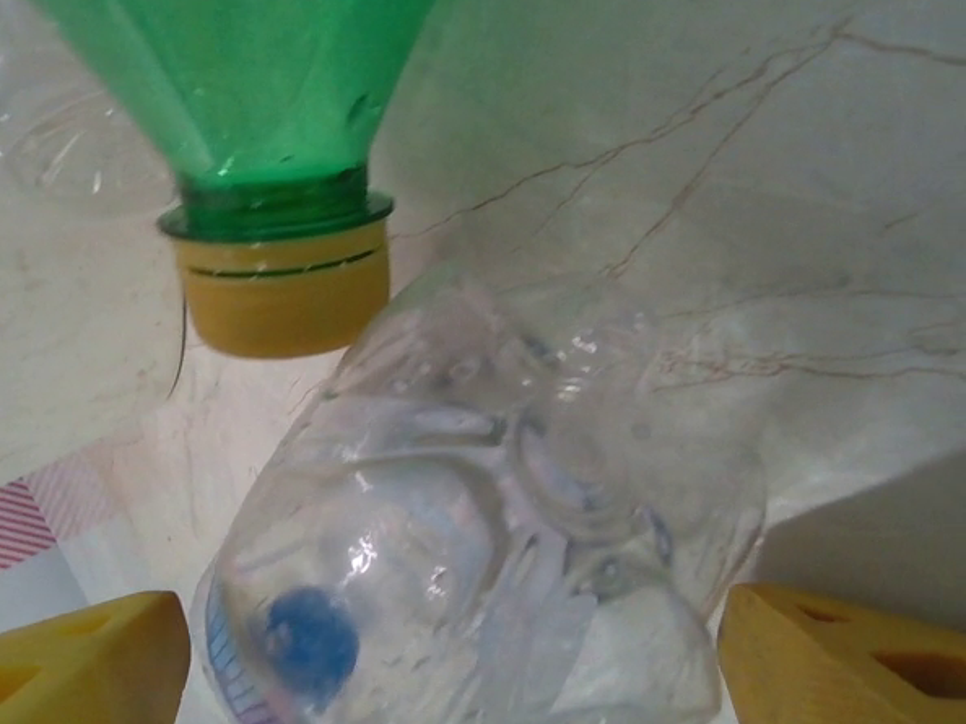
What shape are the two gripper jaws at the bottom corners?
Roughly wedge-shaped blocks with openings

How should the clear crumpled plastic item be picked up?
Gently, since thin plastic squashes easily

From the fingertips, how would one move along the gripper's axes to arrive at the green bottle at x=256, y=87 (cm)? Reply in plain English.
Estimate: 2.2 cm to the left, 7.1 cm up and 1.1 cm forward.

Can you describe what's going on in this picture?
A gripper with yellow jaws is positioned around a clear, dented plastic bottle. Next to it, a green bottle with a yellow cap points down into the view. They rest on a pale surface with brownish vein-like lines, and a bit of red and white pattern shows at the left.

